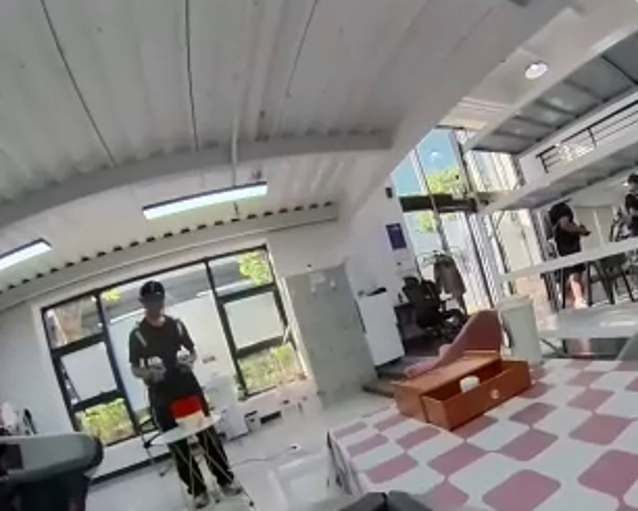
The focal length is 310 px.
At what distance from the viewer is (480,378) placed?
605mm

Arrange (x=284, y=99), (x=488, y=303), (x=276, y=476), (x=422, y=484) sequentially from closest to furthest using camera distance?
1. (x=422, y=484)
2. (x=276, y=476)
3. (x=284, y=99)
4. (x=488, y=303)

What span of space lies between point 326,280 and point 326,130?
207.2cm

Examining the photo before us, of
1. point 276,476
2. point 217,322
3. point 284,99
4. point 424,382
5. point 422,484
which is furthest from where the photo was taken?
point 217,322

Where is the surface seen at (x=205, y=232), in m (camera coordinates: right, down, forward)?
(-1.658, -0.367, 4.733)

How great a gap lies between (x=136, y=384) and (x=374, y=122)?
4640 mm

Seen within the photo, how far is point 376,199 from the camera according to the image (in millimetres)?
5689

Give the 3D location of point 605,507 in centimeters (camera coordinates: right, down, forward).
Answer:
(26.8, 22.8, 15.4)

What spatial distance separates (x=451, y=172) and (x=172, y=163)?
584.7cm

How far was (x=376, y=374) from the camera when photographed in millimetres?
4306

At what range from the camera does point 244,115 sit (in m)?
2.751

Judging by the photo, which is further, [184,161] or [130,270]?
[130,270]

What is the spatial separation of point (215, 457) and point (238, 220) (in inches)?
134.31

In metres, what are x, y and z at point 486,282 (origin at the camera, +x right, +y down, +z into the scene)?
(3.549, 0.456, 6.102)

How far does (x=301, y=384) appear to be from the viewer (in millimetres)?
4216

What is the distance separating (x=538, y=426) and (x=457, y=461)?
0.150 metres

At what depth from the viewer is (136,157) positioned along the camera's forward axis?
276.3cm

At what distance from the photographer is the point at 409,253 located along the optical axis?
18.156 ft

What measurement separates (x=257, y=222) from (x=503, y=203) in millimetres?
3824

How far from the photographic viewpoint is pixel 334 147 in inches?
131.70

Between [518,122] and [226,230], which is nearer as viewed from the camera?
[518,122]

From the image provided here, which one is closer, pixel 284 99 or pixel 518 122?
pixel 518 122

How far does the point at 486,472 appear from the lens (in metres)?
0.304
